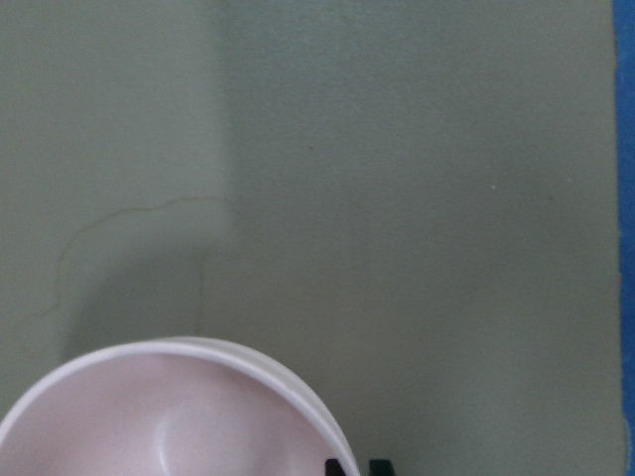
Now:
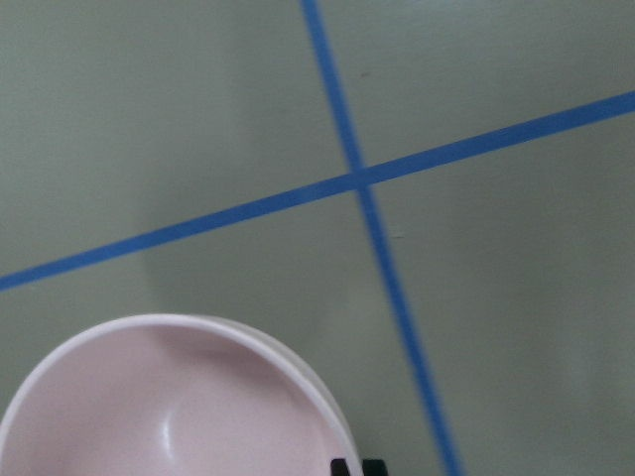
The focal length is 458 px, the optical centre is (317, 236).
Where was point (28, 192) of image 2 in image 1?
out of view
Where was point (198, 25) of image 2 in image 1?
out of view
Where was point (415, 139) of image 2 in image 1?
out of view
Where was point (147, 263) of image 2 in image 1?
out of view
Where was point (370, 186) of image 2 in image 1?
out of view
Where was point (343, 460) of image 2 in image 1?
moved
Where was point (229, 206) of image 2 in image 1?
out of view
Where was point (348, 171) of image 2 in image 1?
out of view
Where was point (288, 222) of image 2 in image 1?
out of view
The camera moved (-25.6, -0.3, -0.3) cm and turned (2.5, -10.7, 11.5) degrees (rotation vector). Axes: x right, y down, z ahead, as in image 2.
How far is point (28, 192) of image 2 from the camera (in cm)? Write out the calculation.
In image 1: out of view, so can't triangulate
Depth ≈ 33.9 cm
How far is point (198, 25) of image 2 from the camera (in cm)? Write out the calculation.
In image 1: out of view, so can't triangulate
Depth ≈ 29.0 cm
